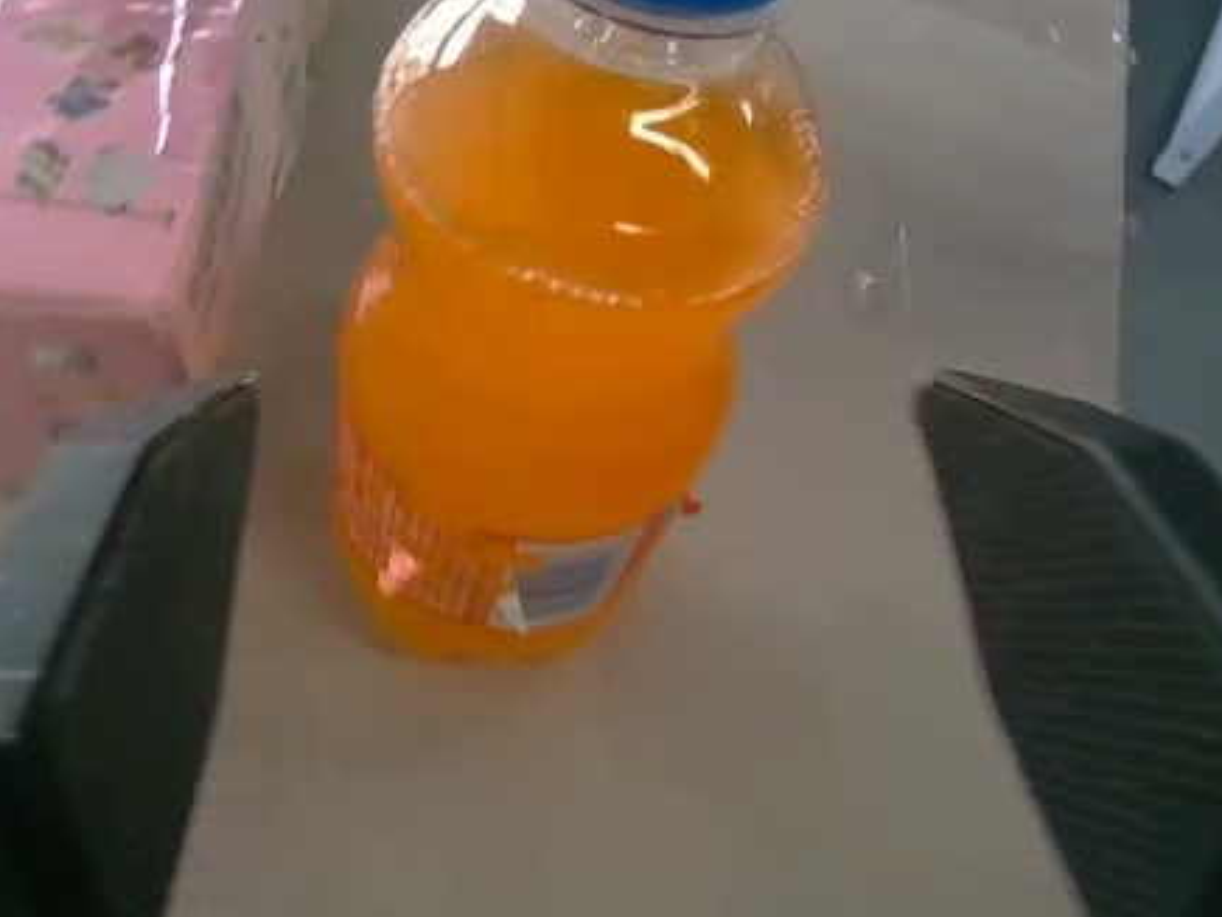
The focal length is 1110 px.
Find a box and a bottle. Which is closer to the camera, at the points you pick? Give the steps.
Box: at (65, 250), depth ~ 17.2 cm
Bottle: at (601, 158), depth ~ 11.3 cm
Compare the depths: 11.3 < 17.2
Closer to the camera: bottle
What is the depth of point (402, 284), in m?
0.14
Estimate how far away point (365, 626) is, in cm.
19.1
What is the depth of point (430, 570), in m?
0.16
